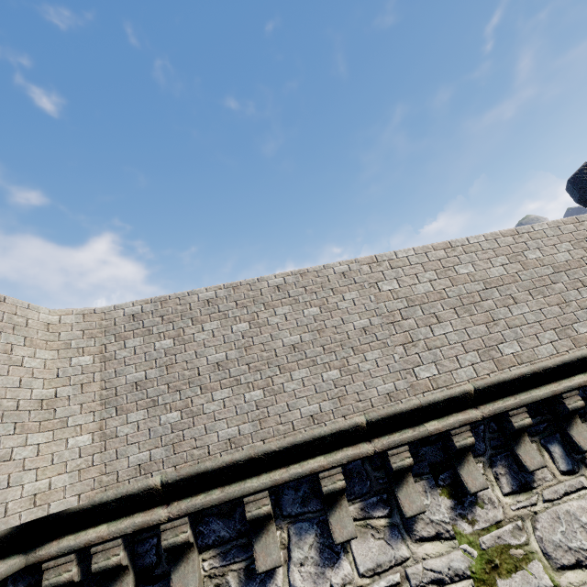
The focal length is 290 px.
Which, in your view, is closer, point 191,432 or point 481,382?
point 191,432

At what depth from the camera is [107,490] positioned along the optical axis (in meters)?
3.52

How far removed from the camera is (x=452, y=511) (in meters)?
4.14

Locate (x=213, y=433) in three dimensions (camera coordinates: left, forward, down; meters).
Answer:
(1.06, 3.87, 1.84)

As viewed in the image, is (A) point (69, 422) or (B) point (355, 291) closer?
(A) point (69, 422)

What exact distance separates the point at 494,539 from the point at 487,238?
4814 millimetres

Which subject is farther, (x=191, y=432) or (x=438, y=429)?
(x=438, y=429)

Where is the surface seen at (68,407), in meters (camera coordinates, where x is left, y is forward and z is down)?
(2.88, 3.75, 1.46)

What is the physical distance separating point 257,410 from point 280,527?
61.1 inches

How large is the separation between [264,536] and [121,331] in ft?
11.1

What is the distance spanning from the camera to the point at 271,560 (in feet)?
11.8

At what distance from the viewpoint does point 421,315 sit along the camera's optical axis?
15.9 ft

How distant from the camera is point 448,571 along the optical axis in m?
3.85

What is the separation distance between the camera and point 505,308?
502 cm

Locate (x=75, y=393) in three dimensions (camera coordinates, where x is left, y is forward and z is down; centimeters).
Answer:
(286, 385, 132)

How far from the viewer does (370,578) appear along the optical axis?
12.3ft

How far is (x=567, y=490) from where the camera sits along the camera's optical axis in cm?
437

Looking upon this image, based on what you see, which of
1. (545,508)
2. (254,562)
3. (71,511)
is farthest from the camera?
(545,508)

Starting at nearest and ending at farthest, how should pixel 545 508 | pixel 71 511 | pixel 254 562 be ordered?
pixel 71 511, pixel 254 562, pixel 545 508

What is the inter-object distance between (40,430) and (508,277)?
7.40 m

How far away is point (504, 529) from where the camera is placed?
410 centimetres

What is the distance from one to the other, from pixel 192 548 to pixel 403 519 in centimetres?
280

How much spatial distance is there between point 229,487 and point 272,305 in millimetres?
2511
